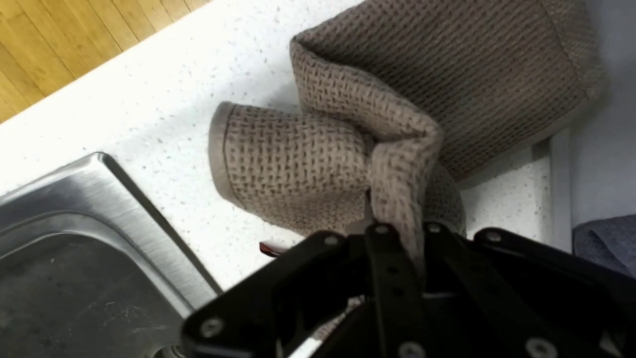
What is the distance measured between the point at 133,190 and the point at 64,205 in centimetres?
5.3

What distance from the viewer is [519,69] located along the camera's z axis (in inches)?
7.89

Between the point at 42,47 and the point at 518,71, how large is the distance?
1306 mm

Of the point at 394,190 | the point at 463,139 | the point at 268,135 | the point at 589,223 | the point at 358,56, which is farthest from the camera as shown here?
the point at 589,223

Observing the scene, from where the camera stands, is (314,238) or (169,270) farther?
(169,270)

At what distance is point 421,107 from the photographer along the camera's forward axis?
210 mm

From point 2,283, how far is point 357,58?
0.534 metres

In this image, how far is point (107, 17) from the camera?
103.4 centimetres

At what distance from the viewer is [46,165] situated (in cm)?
25.0

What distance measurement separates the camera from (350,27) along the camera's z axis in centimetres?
18.6

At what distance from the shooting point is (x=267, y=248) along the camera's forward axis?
0.275m

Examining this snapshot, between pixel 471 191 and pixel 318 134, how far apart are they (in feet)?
0.487

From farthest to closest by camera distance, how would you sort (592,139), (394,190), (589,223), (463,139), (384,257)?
(589,223) > (592,139) > (463,139) > (394,190) > (384,257)

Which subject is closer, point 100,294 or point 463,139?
point 463,139

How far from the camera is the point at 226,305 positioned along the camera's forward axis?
91 millimetres

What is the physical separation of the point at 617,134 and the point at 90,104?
34.2 centimetres

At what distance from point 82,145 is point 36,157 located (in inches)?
1.40

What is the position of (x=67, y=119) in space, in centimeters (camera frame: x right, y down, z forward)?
(-16.5, -3.6, 23.7)

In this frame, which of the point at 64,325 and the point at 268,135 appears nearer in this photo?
the point at 268,135

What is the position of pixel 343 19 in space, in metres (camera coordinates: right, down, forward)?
(0.011, -0.080, 0.185)

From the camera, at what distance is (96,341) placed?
0.501 meters

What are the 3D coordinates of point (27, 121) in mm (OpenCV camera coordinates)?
(-192, -35, 238)

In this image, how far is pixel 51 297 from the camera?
1.530 feet
